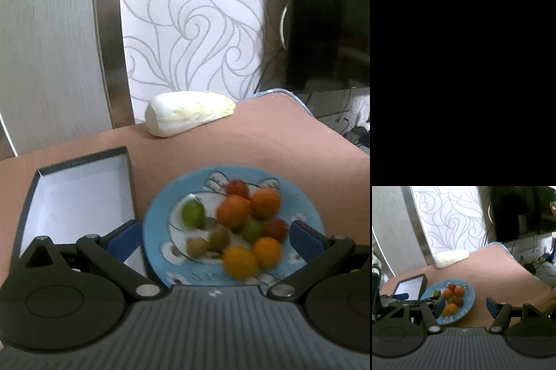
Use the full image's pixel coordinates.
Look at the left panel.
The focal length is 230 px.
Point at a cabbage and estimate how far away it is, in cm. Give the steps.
Pixel: (189, 113)
Edge pixels: (182, 91), (195, 127)
Apparent size = √((195 - 182)² + (127 - 91)²) = 38 px
Real size ≈ 7.7 cm
Depth = focal length · real size / apparent size = 230 · 7.7 / 38 = 46.6 cm
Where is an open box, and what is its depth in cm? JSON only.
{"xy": [75, 197], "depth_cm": 30.7}
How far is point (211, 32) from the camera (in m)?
0.544
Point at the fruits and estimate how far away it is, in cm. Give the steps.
Pixel: (235, 225)
Edge pixels: (222, 225), (244, 198)
Apparent size = √((244 - 222)² + (225 - 198)²) = 35 px
Real size ≈ 4.1 cm
Depth = focal length · real size / apparent size = 230 · 4.1 / 35 = 26.9 cm
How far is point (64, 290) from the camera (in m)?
0.050
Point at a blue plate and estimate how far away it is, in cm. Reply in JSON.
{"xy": [304, 203], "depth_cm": 27.3}
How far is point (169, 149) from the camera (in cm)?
41.4
